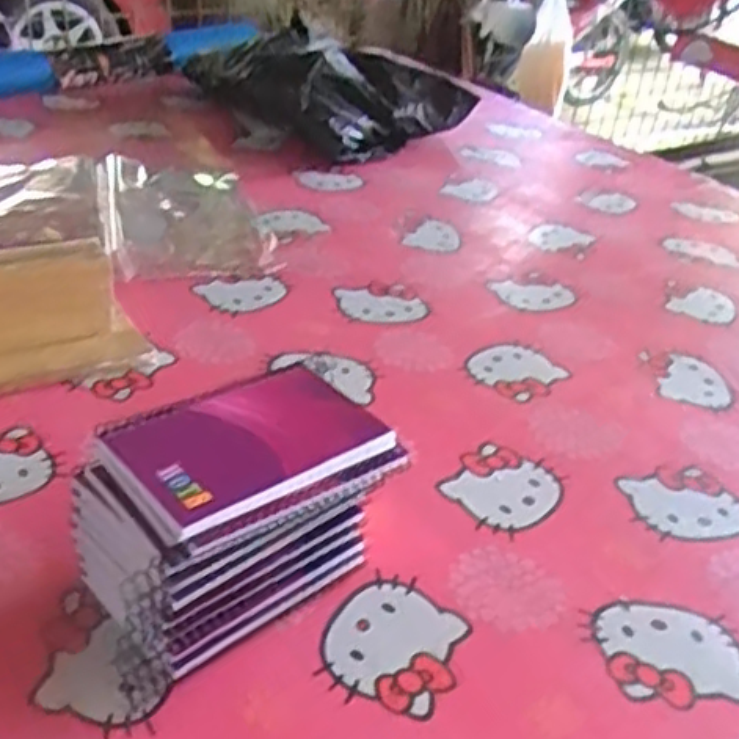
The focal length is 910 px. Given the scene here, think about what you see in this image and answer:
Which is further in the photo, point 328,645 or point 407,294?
point 407,294

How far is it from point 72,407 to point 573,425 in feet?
1.193

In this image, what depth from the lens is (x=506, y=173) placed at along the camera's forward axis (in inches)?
45.10

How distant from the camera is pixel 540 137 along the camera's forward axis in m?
1.298

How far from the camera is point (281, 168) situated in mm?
1084

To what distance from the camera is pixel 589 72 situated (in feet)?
6.877

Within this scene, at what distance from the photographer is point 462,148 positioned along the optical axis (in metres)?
1.185

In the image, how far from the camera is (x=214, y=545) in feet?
1.380

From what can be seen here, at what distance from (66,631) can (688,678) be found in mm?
331

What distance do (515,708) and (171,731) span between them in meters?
0.170

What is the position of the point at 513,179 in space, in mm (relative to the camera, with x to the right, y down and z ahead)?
(179, -235, 1138)

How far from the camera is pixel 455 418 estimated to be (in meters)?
0.669

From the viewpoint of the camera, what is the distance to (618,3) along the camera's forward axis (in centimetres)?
193.7

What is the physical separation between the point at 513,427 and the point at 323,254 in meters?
0.304

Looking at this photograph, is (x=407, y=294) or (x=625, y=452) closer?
(x=625, y=452)

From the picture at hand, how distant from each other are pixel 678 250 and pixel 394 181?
0.328 meters

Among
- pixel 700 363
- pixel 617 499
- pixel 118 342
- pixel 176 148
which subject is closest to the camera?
pixel 617 499

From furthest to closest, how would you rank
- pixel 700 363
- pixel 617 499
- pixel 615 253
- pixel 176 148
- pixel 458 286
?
pixel 176 148 > pixel 615 253 > pixel 458 286 > pixel 700 363 > pixel 617 499

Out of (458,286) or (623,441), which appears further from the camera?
(458,286)

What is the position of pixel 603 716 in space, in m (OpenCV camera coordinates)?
(0.118, 0.176, 0.462)

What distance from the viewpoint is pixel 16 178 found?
93.7 centimetres

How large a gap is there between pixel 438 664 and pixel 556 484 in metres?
0.186

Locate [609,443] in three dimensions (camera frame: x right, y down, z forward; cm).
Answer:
(17.4, 5.4, 66.4)
